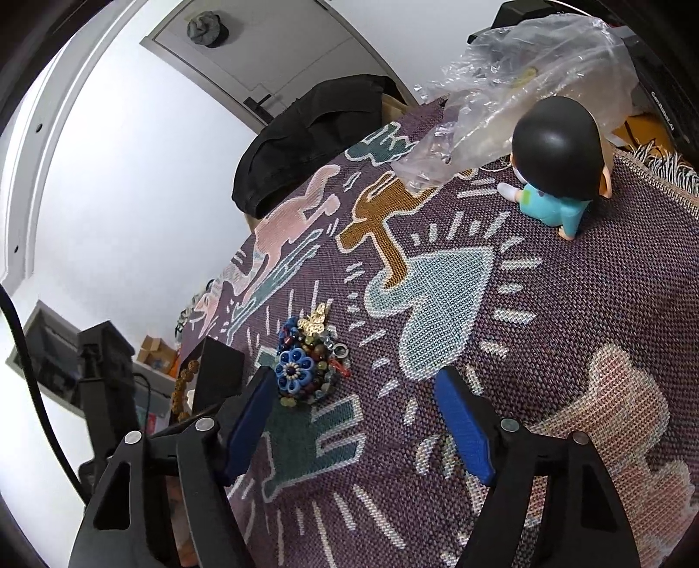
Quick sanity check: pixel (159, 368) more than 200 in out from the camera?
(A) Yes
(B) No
B
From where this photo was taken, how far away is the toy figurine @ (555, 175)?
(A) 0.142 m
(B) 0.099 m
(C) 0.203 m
B
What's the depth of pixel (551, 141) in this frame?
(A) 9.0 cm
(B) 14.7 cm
A
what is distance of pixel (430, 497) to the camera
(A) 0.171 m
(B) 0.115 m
B
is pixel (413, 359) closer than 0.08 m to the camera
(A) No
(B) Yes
A
